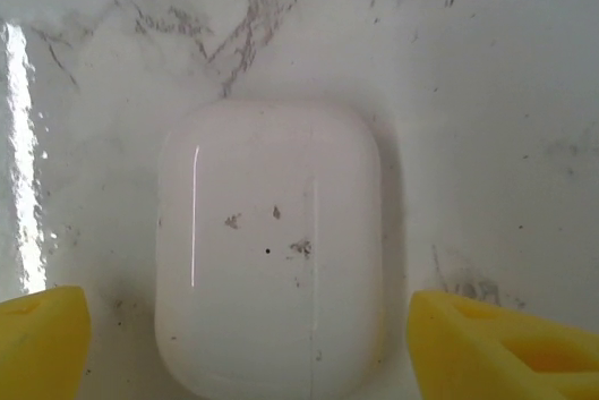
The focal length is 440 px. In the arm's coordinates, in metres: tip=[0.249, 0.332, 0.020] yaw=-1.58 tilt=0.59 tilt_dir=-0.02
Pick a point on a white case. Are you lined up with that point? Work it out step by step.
White case: at (268, 248)
Going straight down, the gripper lands at: (252, 303)
Error right in the picture ≈ 0.003 m
Error up in the picture ≈ 0.013 m
Picture right, in the arm's axes = (cos(yaw), sin(yaw)) = (cos(-1.58), sin(-1.58)) = (-0.009, -1.000)
Picture up, in the arm's axes = (-sin(yaw), cos(yaw)) = (1.000, -0.009)
Move = error right * picture right + error up * picture up = 0.003 * (-0.009, -1.000) + 0.013 * (1.000, -0.009) = (0.013, -0.003) m
Target = tip + move = (0.249, 0.332) + (0.013, -0.003) = (0.262, 0.329) m
Distance to move = sqrt(0.013^2 + (-0.003)^2) = 0.013 m
Lined up (within 0.02 m)? 0.013 < 0.02, so yes
